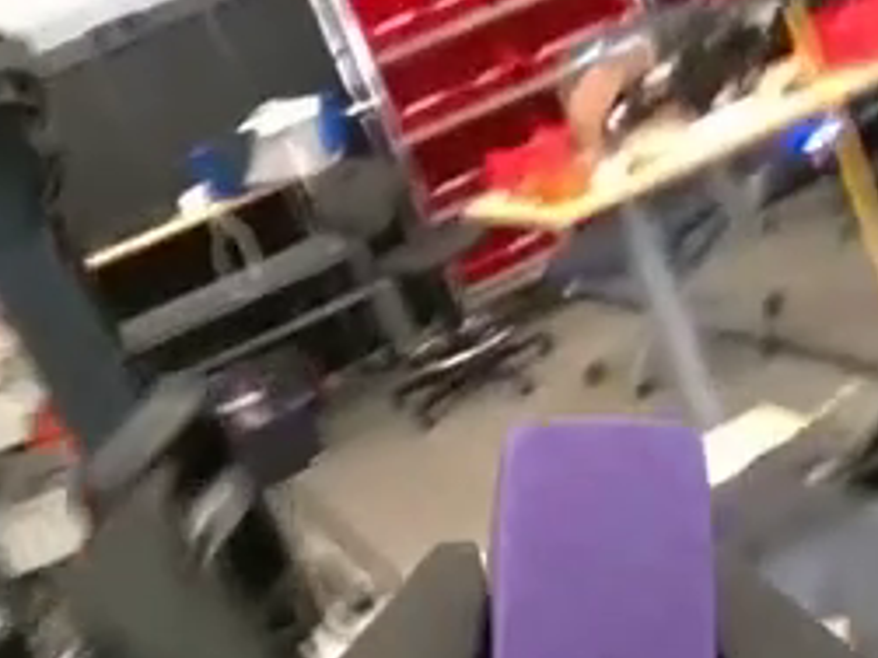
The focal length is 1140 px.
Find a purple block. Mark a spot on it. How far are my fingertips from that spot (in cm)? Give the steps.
Where the fingertips would meet: pixel (542, 587), depth: about 10.9 cm
Purple block: pixel (606, 554), depth: about 8.1 cm
Forward = object depth - fingertip depth = 8.1 - 10.9 = -2.8 cm
Right of the fingertips: about 0.2 cm
Down from the fingertips: about -0.7 cm
Total distance = sqrt(forward^2 + right^2 + down^2) = sqrt((-2.8)^2 + 0.2^2 + (-0.7)^2) = 2.9 cm
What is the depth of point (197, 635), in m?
0.23
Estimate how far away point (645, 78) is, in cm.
251.6
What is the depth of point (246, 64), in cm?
410.6
